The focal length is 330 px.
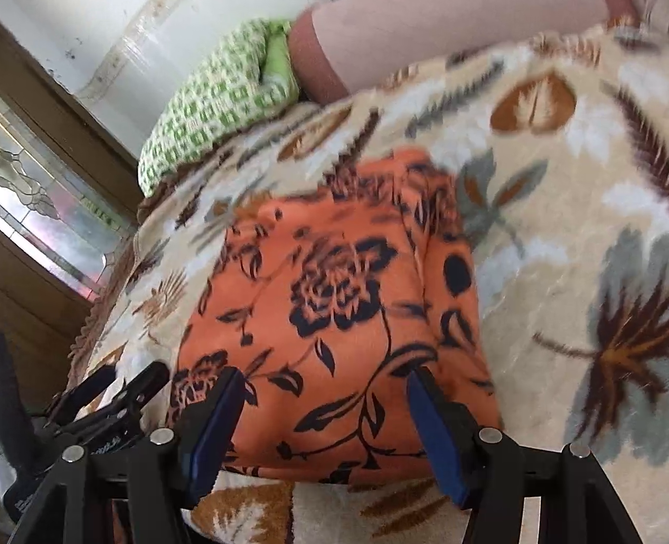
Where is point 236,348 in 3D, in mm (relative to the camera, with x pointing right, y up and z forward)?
(-67, -53, 211)

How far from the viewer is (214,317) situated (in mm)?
250

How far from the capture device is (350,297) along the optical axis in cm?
18.1

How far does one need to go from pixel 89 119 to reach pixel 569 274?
1462mm

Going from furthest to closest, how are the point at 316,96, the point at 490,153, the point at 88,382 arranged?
the point at 316,96 > the point at 490,153 > the point at 88,382

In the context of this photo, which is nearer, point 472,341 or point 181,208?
point 472,341

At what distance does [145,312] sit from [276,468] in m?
0.410

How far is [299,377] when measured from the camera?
0.167 metres

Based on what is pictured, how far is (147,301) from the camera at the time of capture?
47.6 cm

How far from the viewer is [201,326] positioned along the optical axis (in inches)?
9.88

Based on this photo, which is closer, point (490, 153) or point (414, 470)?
point (414, 470)

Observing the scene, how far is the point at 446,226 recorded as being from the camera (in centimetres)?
21.0

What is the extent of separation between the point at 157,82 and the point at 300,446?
1.250 meters

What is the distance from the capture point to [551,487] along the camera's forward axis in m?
0.057

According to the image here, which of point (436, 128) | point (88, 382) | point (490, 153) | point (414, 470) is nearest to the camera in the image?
point (414, 470)

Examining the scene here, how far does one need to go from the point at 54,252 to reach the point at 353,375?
3.748ft

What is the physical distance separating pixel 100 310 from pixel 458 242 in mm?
750

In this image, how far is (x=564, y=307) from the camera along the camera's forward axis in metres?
0.166

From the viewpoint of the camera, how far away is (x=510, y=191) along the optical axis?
247mm

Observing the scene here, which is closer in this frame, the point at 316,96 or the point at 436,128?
the point at 436,128

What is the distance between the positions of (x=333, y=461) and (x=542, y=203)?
0.240 m

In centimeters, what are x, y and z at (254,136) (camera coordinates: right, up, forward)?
(-16.1, 28.0, 61.3)

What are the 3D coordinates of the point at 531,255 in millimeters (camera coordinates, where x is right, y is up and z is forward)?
(141, 13, 201)
